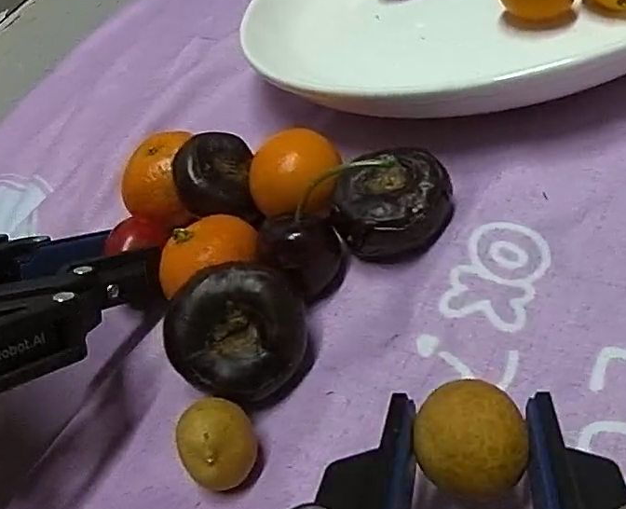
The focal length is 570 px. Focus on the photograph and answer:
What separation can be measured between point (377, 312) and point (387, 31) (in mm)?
170

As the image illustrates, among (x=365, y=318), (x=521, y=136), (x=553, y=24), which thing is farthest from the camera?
(x=553, y=24)

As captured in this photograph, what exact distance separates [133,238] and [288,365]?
0.094 metres

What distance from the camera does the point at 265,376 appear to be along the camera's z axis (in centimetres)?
16.5

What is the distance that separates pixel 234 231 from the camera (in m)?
0.195

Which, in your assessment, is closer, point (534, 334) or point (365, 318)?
point (534, 334)

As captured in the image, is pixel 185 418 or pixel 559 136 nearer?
pixel 185 418

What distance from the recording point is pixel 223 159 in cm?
21.7

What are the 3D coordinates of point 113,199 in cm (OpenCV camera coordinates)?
(-10.6, -2.8, 28.7)

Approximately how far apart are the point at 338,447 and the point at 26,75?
1400 mm

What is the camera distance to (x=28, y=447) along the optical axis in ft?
0.669

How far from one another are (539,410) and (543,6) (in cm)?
19.2

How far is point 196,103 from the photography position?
1.019ft

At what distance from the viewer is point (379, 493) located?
0.280 feet

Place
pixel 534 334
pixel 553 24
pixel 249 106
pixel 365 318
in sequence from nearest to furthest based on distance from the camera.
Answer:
pixel 534 334 < pixel 365 318 < pixel 553 24 < pixel 249 106

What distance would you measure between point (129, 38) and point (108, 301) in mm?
361

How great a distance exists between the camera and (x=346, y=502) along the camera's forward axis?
3.38 inches

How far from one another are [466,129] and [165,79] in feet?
0.756

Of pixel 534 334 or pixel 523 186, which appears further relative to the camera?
pixel 523 186

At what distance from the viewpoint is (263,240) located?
189mm

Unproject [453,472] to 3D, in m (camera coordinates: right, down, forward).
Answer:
(0.025, 0.042, 0.102)

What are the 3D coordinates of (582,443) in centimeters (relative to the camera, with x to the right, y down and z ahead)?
(6.5, 4.8, 12.6)

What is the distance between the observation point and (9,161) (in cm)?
40.4
